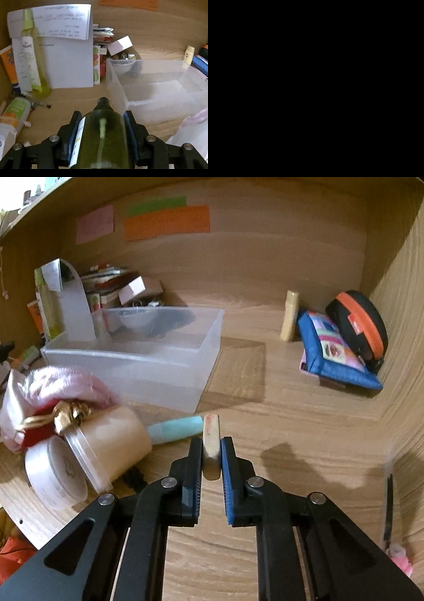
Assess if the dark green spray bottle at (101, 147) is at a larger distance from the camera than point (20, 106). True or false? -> false
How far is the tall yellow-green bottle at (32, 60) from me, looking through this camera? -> 24.2 cm
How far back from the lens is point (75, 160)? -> 6.5 cm
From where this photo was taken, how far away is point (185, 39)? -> 43.8 cm
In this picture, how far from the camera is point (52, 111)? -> 26.5 cm
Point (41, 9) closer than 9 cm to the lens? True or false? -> false
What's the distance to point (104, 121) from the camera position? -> 8.9 cm
